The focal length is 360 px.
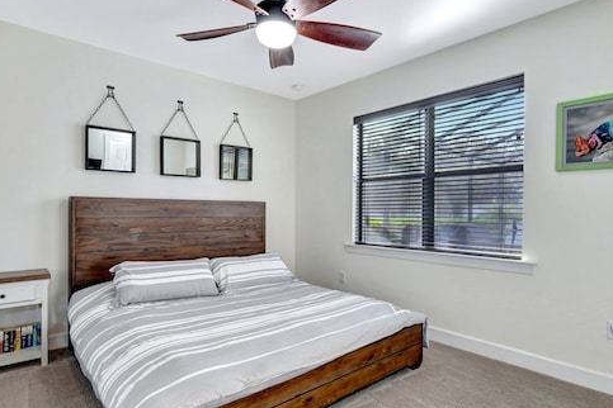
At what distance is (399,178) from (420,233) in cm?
60

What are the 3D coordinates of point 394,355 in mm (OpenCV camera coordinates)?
(610, 1055, 2480)

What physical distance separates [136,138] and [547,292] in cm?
371

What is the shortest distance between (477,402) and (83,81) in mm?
3918

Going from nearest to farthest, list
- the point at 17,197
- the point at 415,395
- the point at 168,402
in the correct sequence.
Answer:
the point at 168,402, the point at 415,395, the point at 17,197

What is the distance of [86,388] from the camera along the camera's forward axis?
2.38 m

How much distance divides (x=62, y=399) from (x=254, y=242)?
7.46 feet

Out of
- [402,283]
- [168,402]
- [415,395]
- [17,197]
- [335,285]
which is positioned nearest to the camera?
[168,402]

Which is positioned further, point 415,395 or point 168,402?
point 415,395

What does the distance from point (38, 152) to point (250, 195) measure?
2.03 metres

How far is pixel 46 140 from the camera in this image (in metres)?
3.05

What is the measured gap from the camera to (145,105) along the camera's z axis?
3547 mm

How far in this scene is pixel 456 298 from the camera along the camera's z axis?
10.2ft

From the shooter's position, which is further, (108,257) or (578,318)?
(108,257)

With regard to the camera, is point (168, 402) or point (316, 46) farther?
point (316, 46)

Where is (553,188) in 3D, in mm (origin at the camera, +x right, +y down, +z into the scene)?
(1783, -111, 2591)

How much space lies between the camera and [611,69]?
2369 millimetres

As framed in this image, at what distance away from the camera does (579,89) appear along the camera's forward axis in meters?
2.49

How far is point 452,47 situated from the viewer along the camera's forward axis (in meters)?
3.19

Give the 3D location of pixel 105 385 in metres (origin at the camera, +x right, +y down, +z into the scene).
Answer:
(-0.96, 0.88, 1.73)

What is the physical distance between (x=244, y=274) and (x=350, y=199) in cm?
147

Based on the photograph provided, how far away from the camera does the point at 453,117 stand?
324 centimetres

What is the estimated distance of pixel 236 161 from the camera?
13.6ft
